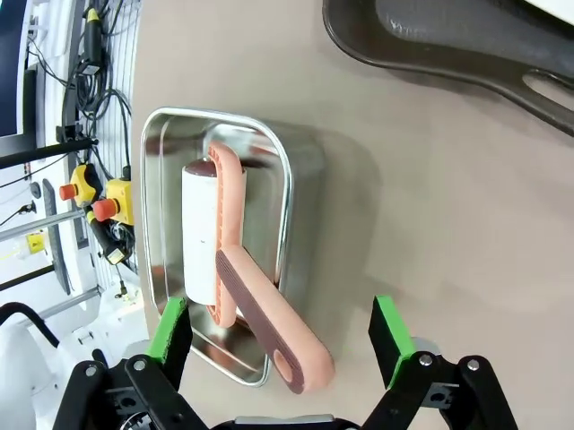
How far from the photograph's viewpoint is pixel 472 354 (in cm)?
17.5

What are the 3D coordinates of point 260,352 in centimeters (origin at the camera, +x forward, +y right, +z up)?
(24.2, -2.2, -10.4)

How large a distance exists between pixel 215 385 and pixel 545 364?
1.129ft

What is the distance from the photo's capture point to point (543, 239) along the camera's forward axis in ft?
0.45

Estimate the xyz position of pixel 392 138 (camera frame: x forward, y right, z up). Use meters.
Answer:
(0.174, 0.059, 0.047)

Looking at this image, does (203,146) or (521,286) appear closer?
(521,286)

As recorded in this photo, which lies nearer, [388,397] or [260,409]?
[388,397]

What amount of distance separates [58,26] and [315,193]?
932mm

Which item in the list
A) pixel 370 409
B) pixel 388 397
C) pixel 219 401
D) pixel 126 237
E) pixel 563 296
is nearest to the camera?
pixel 388 397

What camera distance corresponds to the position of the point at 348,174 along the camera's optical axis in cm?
19.5

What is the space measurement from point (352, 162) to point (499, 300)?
12.2 cm

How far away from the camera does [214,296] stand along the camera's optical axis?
227 mm

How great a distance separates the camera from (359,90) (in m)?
0.18

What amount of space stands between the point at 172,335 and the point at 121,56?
0.64 m

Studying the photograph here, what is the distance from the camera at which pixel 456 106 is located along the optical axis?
0.15m

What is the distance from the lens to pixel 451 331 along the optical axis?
7.10 inches

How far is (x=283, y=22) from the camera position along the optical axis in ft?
0.62

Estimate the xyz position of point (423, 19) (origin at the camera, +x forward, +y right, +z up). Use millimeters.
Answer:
(142, 73, 109)

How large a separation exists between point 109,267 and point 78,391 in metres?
0.83

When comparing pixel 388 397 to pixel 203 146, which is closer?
pixel 388 397

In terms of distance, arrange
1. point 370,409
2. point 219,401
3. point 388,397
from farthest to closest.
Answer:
point 219,401
point 370,409
point 388,397

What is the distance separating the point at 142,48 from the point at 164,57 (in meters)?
0.04

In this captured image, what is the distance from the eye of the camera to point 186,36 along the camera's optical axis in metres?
0.24
